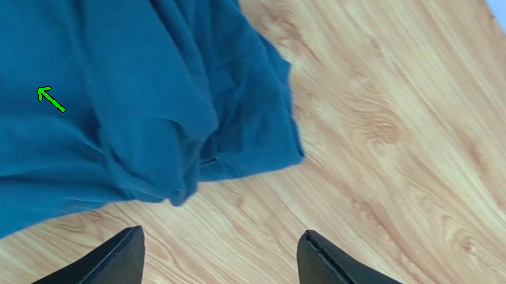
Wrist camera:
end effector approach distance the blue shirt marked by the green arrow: 0.087 metres
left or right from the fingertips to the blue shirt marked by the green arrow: left
